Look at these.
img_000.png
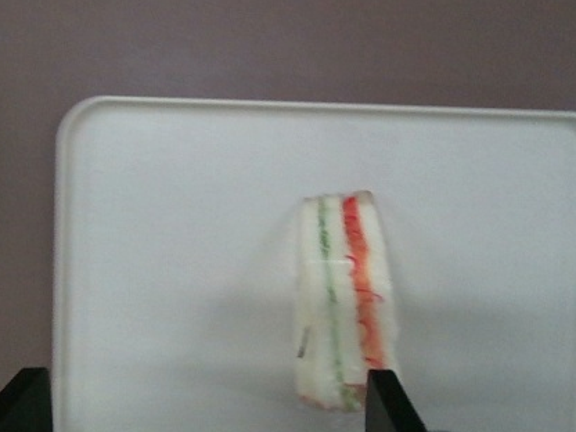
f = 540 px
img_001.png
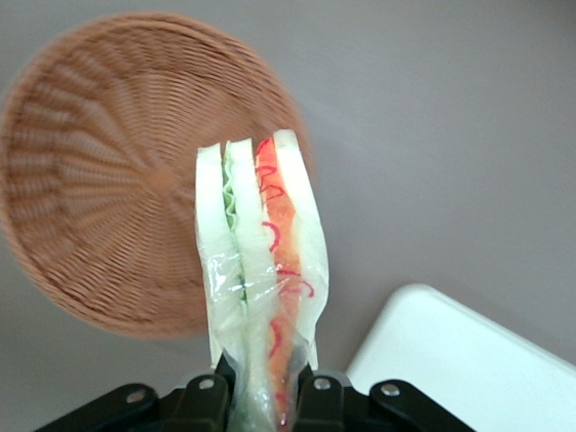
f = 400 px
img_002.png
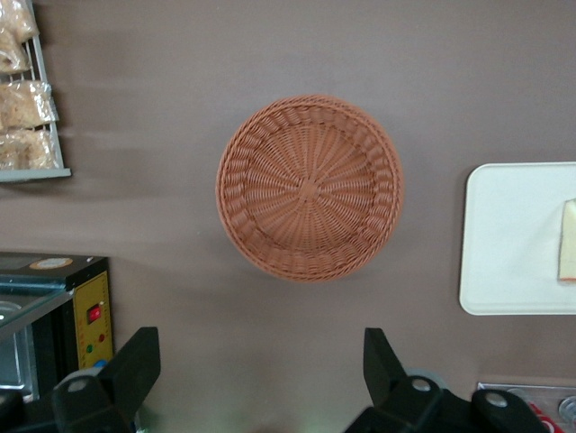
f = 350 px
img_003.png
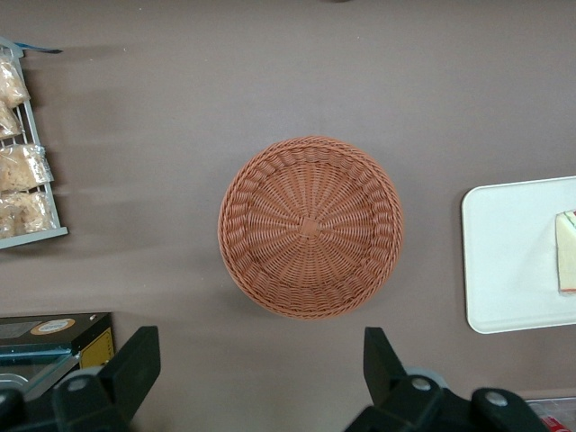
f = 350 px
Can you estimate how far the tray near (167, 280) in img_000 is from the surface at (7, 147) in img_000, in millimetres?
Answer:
They're about 147 mm apart.
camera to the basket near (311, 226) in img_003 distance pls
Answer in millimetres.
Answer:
Close to 597 mm.
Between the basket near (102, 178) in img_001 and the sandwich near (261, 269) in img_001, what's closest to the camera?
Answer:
The sandwich is in front.
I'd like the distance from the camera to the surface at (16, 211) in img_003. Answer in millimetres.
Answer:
The depth is 562 mm.
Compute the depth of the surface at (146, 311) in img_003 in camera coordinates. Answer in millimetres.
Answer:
Around 631 mm.
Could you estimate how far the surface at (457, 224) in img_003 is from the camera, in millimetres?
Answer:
Around 612 mm.
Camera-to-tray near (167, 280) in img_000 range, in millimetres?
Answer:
Close to 373 mm.
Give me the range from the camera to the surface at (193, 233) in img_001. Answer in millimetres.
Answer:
406 mm from the camera.
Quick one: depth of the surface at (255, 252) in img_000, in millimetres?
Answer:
Somewhere near 374 mm.
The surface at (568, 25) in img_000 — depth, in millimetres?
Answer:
Roughly 370 mm from the viewpoint.
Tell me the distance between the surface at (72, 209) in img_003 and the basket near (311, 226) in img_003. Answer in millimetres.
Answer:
Just about 418 mm.
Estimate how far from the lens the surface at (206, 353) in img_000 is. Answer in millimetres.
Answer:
Roughly 378 mm from the viewpoint.
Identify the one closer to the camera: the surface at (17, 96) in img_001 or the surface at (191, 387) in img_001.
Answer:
Closer: the surface at (191, 387) in img_001
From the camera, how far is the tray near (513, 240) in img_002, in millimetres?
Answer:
The tray near (513, 240) in img_002 sits about 601 mm away.
